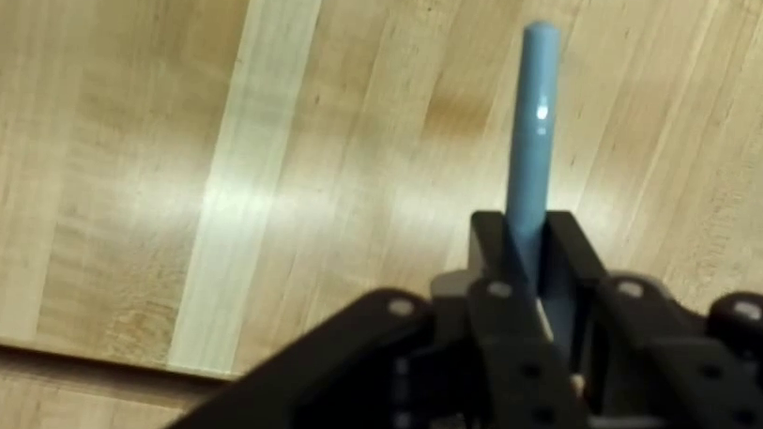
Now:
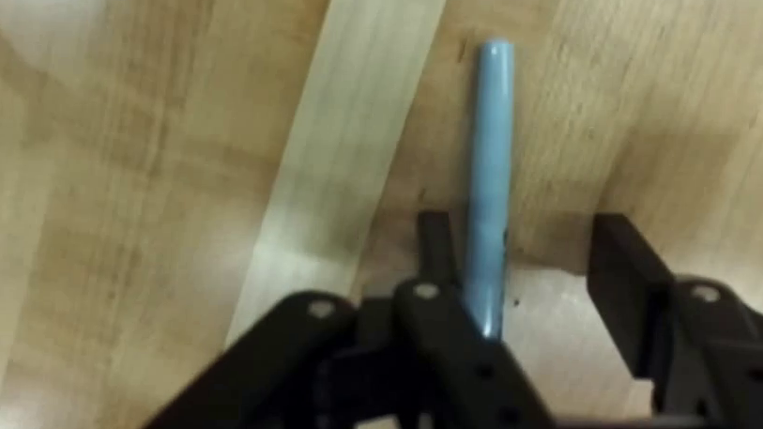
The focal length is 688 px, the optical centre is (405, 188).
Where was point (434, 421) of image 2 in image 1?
on the gripper
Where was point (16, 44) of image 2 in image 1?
out of view
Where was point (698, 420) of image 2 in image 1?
on the gripper
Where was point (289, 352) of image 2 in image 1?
on the gripper
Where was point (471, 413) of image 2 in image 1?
on the gripper
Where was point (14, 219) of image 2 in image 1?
out of view
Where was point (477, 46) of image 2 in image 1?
out of view
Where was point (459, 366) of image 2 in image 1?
on the gripper
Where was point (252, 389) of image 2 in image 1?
on the gripper
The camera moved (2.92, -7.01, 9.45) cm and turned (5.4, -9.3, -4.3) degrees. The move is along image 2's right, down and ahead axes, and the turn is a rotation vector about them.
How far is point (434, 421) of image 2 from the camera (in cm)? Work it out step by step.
In image 1: it moves with the camera, so can't triangulate
Estimated depth ≈ 9.9 cm
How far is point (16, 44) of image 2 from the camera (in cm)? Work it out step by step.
In image 1: out of view, so can't triangulate
Estimated depth ≈ 16.5 cm
